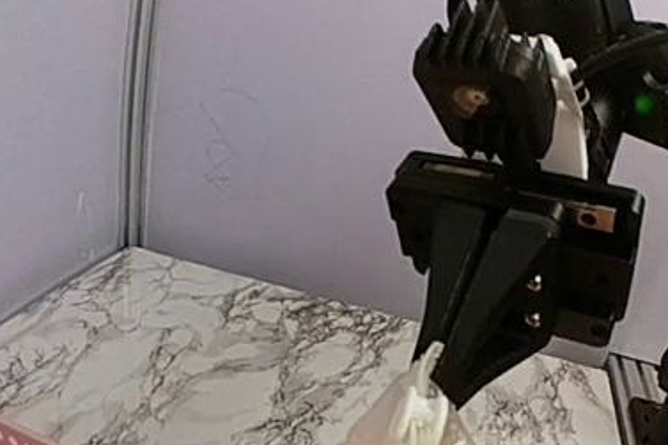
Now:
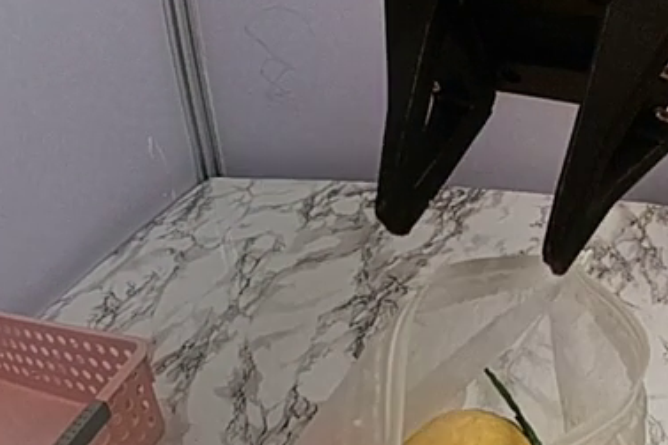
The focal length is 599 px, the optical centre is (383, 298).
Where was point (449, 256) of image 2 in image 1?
[366, 390]
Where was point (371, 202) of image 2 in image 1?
[292, 314]
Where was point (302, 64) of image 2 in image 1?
[249, 154]
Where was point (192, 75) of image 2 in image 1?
[136, 136]
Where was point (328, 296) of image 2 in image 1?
[243, 414]
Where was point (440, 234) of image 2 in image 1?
[358, 364]
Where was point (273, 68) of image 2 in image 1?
[219, 151]
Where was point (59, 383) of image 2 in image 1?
out of view
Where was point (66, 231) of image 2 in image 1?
out of view
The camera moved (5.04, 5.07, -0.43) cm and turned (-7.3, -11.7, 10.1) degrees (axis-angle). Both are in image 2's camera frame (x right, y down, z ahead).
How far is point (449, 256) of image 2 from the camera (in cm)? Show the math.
Match in image 1: (366, 390)
Lens distortion: small
Without the rotation = (366, 390) rotated by (7.3, 11.7, -10.1) degrees = (498, 305)
Disparity in x = 498 − 449 = 49 px
Pixels from centre = 498 − 383 = 115 px
Depth = (focal length × move right − pixels from centre × move ahead) ÷ disparity = (599 × 5.04 − 115 × (-0.43)) ÷ 49 = (3018.96 − (-49.45)) ÷ 49 = 3068.41 ÷ 49 = 62.6 cm
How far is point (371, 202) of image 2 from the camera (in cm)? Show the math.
Match in image 1: (292, 314)
Lens distortion: small
Without the rotation = (292, 314) rotated by (7.3, 11.7, -10.1) degrees = (412, 243)
Disparity in x = 412 − 371 = 41 px
Pixels from centre = 412 − 383 = 29 px
Depth = (focal length × move right − pixels from centre × move ahead) ÷ disparity = (599 × 5.04 − 29 × (-0.43)) ÷ 41 = (3018.96 − (-12.47)) ÷ 41 = 3031.43 ÷ 41 = 73.9 cm
